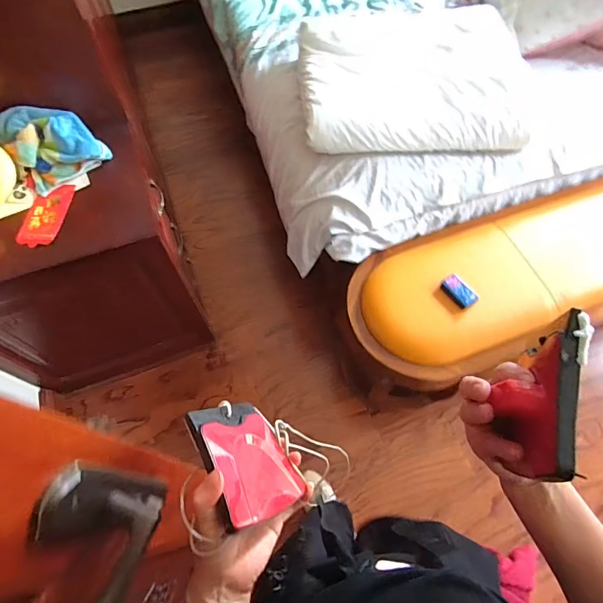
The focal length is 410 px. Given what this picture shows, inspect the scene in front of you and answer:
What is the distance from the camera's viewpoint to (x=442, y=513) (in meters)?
1.241

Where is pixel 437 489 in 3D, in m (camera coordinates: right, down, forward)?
(0.417, 0.580, 1.258)

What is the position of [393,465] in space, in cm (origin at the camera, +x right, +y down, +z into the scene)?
(30.7, 54.7, 136.5)

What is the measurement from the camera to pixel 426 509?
128.5 cm

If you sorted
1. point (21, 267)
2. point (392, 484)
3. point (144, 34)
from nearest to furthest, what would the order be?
point (21, 267) < point (392, 484) < point (144, 34)

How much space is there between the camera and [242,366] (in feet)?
5.051

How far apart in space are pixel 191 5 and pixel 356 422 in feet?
7.826

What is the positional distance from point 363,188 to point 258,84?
0.584m

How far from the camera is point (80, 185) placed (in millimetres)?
1012

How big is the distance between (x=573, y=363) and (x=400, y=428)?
1164mm

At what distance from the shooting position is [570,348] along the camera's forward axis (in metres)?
0.268

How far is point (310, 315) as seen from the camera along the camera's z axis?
1.504 metres

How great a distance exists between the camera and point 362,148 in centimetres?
114.1

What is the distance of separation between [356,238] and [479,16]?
31.30 inches

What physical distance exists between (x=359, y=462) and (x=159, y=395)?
2.542 feet

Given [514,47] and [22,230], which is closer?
[22,230]

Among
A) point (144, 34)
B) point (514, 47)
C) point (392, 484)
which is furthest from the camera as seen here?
point (144, 34)

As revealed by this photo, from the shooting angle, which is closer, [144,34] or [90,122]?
[90,122]

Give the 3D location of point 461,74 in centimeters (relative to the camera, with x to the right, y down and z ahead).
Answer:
(44.4, -63.0, 112.0)

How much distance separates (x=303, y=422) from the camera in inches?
58.74

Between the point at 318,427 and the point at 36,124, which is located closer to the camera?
the point at 36,124

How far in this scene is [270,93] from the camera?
1.346m

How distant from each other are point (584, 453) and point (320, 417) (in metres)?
0.936
